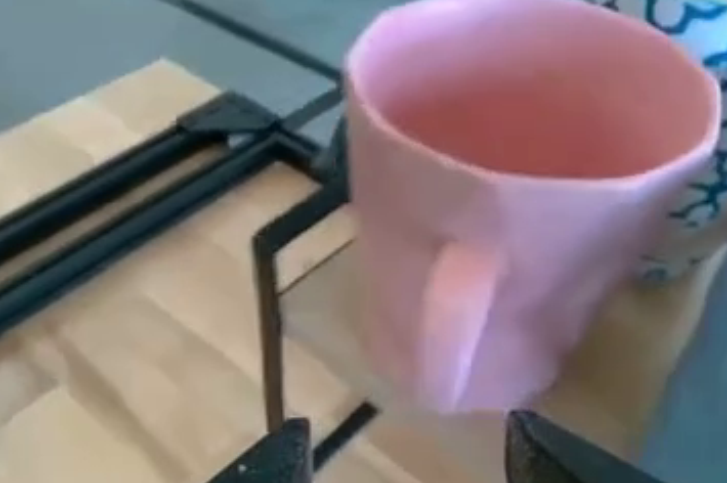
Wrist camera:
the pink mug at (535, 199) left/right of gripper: Right
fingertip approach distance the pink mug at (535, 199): 4.3 centimetres
